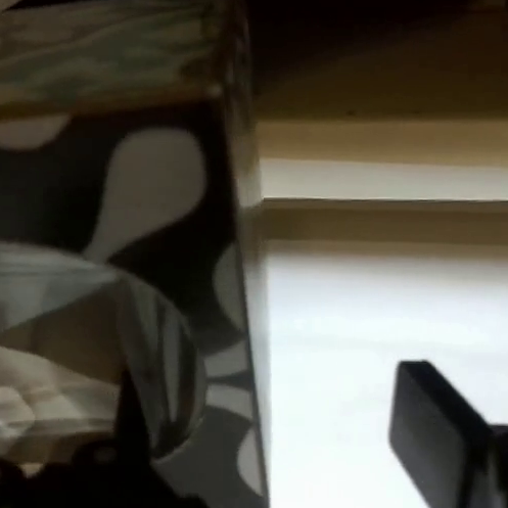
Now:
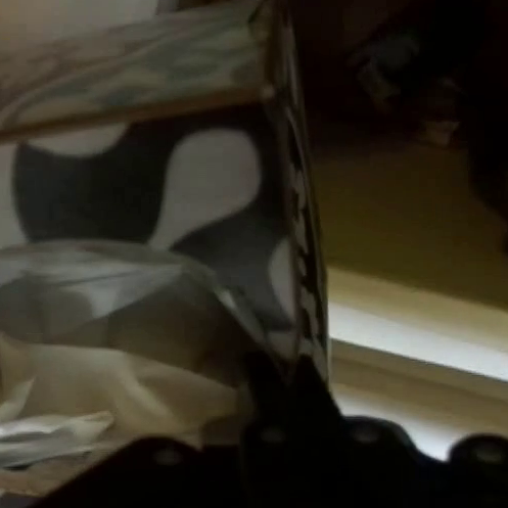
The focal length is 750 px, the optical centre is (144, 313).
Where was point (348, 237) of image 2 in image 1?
[422, 98]
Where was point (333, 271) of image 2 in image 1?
[419, 126]
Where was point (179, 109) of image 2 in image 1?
moved
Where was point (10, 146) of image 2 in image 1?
moved
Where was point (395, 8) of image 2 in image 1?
out of view
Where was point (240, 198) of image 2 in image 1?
moved
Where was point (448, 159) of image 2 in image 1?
out of view
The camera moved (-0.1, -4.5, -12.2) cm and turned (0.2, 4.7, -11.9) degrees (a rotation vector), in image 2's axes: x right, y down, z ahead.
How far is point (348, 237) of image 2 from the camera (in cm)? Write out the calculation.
In image 1: (422, 98)
Lens distortion: small
Without the rotation = (422, 98) rotated by (-0.2, -4.7, 11.9) degrees = (391, 161)
Disparity in y = 161 - 237 = -76 px
Pixels from centre = 161 - 313 = -152 px
Depth = (focal length * move down - pixels from centre * move ahead) / disparity = (750 * (-4.5) - (-152) * (-12.2)) / (-76) = (-3375 - 1854.4) / (-76) = -5229.4 / (-76) = 68.8 cm
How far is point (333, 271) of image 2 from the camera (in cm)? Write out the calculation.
In image 1: (419, 126)
Lens distortion: small
Without the rotation = (419, 126) rotated by (-0.2, -4.7, 11.9) degrees = (382, 187)
Disparity in y = 187 - 271 = -84 px
Pixels from centre = 187 - 313 = -126 px
Depth = (focal length * move down - pixels from centre * move ahead) / disparity = (750 * (-4.5) - (-126) * (-12.2)) / (-84) = (-3375 - 1537.2) / (-84) = -4912.2 / (-84) = 58.5 cm
